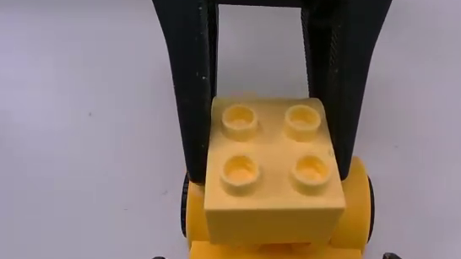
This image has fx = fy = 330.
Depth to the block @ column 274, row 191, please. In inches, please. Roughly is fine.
3
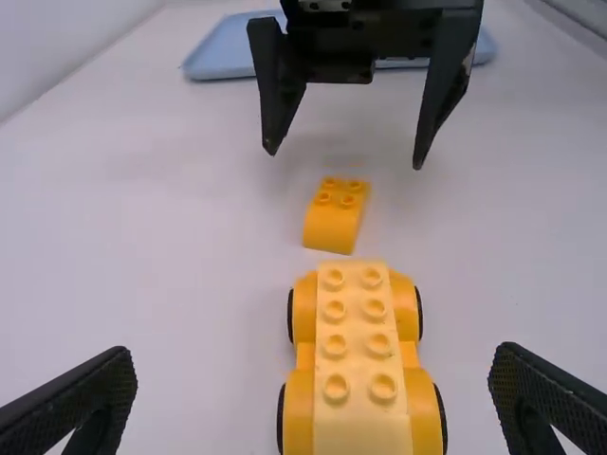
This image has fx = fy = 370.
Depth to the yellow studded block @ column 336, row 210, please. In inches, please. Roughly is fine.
9
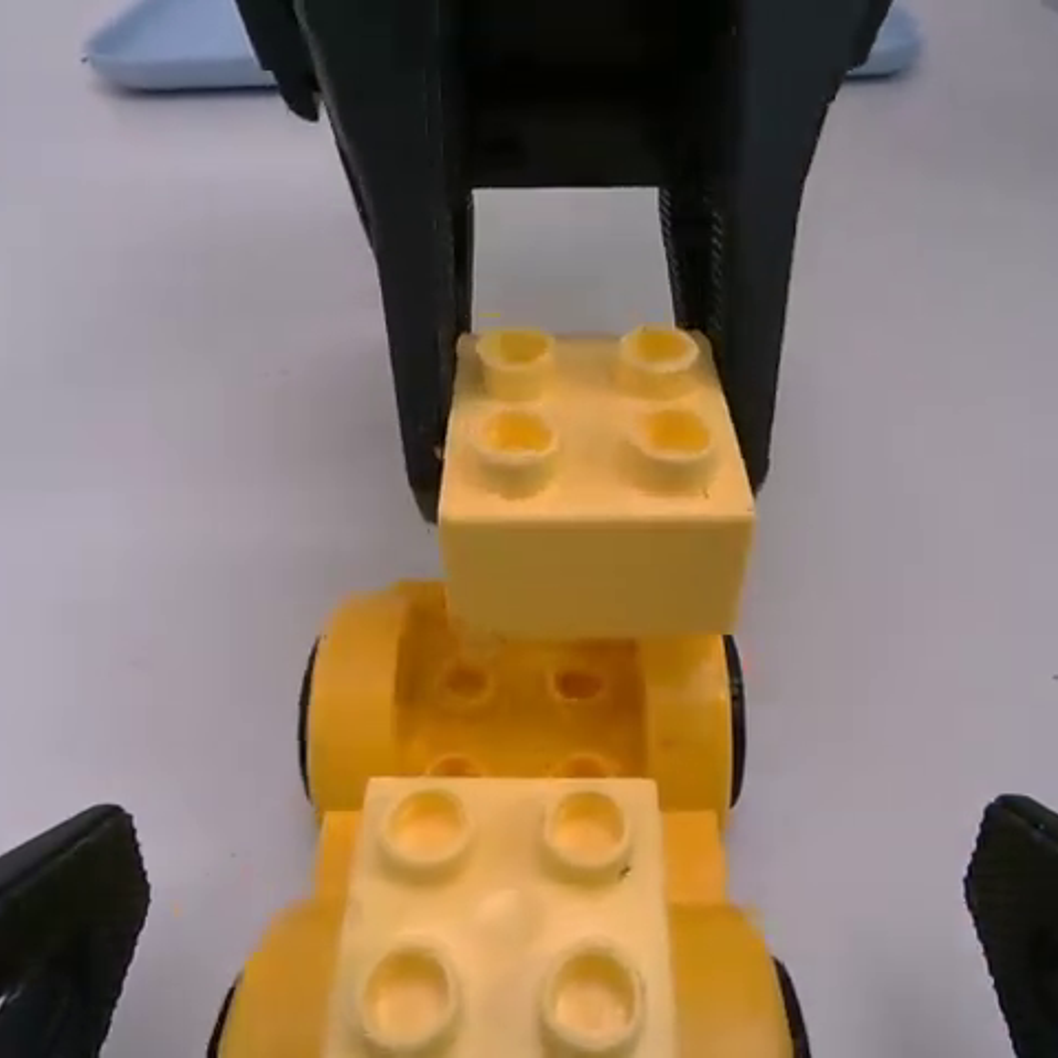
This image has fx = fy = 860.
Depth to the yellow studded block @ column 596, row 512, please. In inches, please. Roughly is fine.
4
